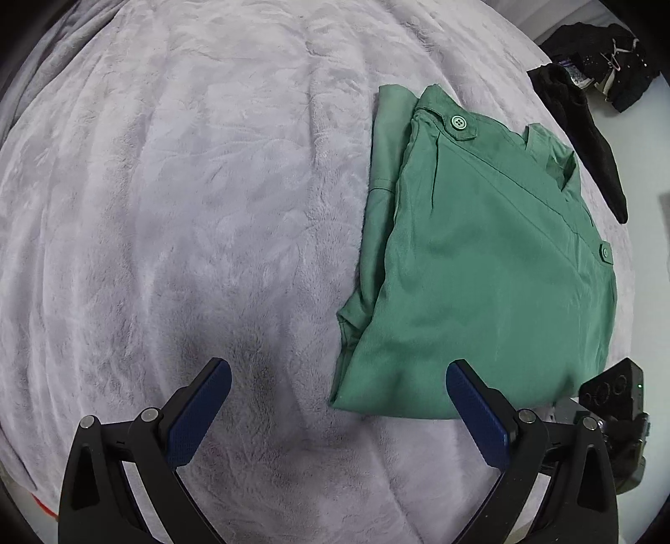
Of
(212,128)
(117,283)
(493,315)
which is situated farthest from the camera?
(493,315)

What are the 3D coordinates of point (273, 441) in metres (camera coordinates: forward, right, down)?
(0.137, -0.040, 0.097)

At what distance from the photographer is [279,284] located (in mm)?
152

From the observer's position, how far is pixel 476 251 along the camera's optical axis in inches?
7.26

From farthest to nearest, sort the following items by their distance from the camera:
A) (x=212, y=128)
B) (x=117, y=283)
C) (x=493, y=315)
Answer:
(x=493, y=315) → (x=212, y=128) → (x=117, y=283)

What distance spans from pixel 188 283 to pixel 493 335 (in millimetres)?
225

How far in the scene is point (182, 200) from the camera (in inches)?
5.46

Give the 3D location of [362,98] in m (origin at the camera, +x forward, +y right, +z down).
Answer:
(0.178, 0.021, -0.159)

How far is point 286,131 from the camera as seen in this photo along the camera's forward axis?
0.16 metres

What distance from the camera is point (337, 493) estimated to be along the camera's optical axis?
14.3 cm

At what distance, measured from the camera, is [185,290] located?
0.13m

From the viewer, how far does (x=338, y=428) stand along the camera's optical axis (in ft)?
0.50

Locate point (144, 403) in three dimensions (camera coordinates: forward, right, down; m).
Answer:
(0.114, -0.119, 0.072)

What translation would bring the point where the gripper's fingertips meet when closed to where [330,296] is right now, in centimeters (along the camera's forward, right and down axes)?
(2.9, -0.4, -2.8)

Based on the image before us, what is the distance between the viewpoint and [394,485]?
15.6 cm

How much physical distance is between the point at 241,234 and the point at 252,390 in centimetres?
9.4

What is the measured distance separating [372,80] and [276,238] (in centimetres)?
17.7

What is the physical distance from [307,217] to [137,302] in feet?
0.40

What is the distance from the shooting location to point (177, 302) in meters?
0.13

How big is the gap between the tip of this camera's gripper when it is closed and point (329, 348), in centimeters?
2.6

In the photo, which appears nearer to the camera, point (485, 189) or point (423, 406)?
point (423, 406)

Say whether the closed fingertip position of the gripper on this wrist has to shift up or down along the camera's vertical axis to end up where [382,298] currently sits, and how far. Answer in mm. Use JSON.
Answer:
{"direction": "up", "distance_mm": 27}

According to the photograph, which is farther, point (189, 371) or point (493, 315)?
point (493, 315)

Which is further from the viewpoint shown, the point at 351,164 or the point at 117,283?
the point at 351,164

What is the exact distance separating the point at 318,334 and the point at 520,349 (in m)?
0.19

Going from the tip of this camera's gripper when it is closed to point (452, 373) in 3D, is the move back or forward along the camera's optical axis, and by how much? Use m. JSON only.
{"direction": "back", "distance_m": 0.031}

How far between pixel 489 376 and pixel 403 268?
121 mm
